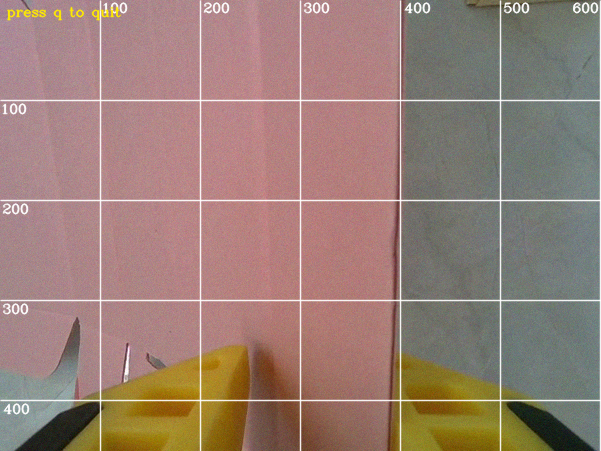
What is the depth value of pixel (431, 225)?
8.8 in
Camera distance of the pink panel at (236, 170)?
4.0 in
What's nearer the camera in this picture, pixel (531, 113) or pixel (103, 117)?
pixel (103, 117)
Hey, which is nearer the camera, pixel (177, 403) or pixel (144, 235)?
pixel (177, 403)
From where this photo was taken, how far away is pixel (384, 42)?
2.2 in
